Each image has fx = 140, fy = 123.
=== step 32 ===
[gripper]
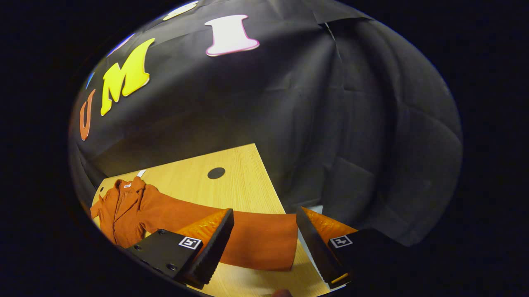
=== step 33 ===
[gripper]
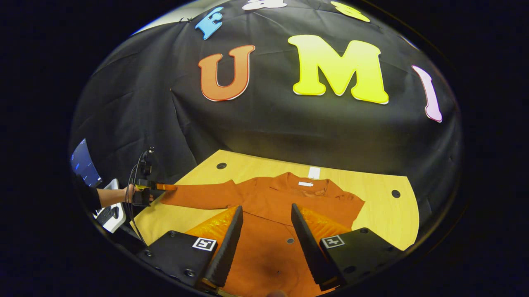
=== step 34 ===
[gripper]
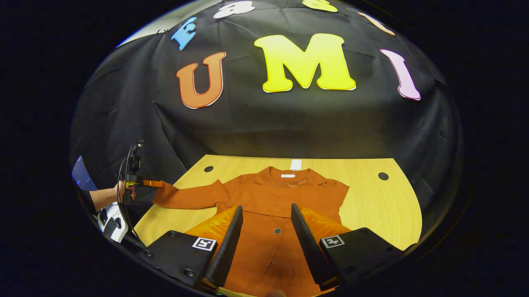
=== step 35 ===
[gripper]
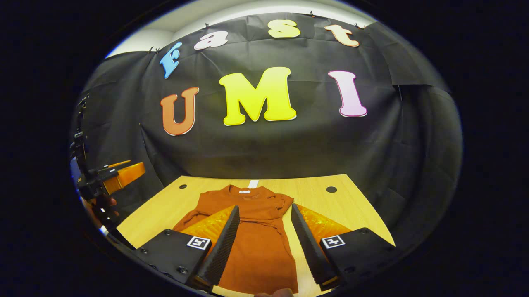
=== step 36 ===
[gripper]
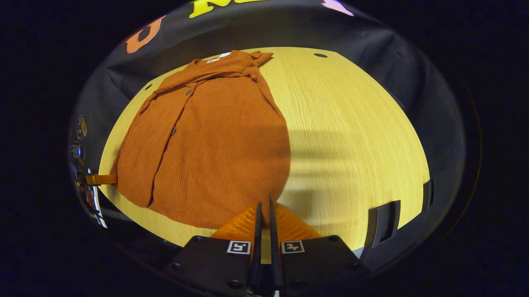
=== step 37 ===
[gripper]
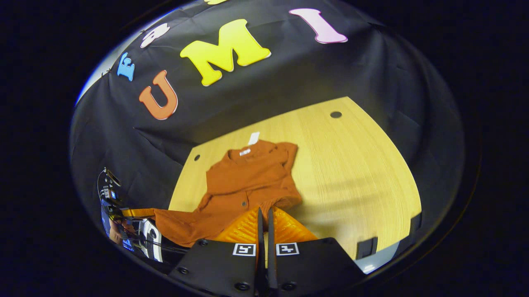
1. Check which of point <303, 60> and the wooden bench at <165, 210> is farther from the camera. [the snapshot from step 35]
I'd go with point <303, 60>.
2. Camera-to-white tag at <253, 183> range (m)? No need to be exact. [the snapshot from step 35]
The white tag at <253, 183> sits about 0.73m away.
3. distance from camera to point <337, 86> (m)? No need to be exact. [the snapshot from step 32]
Roughly 0.47m from the viewpoint.
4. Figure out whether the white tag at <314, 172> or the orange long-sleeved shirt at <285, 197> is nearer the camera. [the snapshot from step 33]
The orange long-sleeved shirt is closest.
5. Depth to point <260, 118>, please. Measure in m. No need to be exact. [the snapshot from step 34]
Roughly 0.56m from the viewpoint.
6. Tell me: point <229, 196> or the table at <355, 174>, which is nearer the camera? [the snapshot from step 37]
Closer: the table at <355, 174>
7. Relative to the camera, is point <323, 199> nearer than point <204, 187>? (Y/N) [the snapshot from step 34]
Y
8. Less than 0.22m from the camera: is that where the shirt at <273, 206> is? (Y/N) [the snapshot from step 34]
N
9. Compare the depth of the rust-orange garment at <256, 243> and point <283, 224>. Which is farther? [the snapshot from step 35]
It's point <283, 224>.
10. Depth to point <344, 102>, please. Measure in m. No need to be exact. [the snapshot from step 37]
Estimated at 0.58m.
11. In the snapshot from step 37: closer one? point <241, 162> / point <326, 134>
Closer: point <326, 134>
